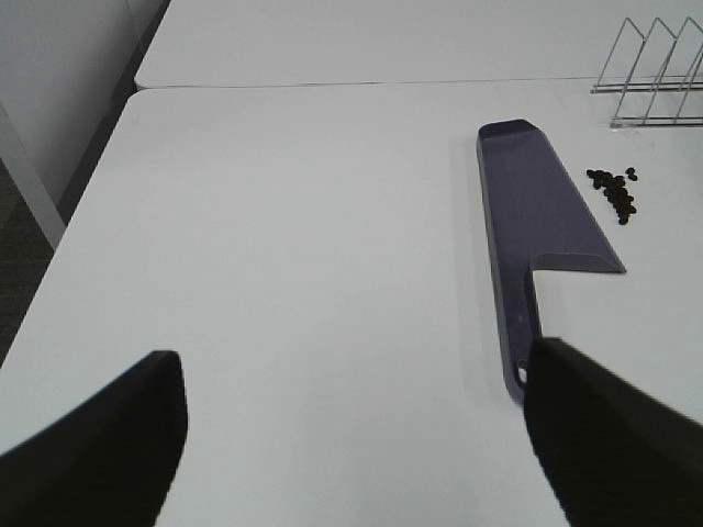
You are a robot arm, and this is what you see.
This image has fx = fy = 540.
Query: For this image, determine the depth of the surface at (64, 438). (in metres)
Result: 0.08m
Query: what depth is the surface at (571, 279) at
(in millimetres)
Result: 464mm
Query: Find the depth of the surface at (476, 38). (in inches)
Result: 29in
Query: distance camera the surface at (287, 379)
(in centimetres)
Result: 40cm
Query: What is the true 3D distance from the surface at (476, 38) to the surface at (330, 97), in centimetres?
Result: 23cm
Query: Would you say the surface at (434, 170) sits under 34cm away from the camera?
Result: no
